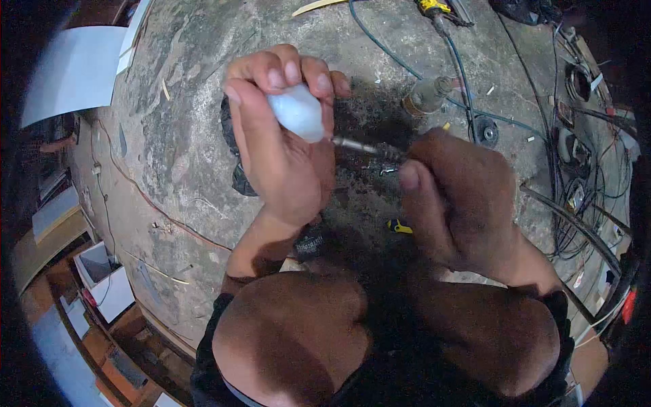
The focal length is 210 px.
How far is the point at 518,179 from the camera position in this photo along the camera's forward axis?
377 millimetres

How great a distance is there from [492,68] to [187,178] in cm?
92.1

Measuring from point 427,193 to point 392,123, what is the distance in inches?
14.37

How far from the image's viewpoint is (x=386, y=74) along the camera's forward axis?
375 millimetres

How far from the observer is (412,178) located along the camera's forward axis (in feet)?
0.332

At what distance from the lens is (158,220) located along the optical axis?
0.608 m

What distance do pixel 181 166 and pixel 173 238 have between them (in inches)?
11.46

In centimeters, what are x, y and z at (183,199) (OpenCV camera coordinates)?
(-47.5, -3.0, 56.5)

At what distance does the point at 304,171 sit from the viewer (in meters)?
0.123

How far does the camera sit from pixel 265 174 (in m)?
0.112

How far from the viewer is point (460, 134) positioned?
384 mm

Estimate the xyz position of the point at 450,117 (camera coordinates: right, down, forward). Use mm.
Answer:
(274, -205, 377)

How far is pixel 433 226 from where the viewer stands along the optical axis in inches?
4.14

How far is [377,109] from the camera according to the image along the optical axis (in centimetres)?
40.5

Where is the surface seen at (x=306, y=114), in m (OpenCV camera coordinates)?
(-0.012, -0.050, 0.104)
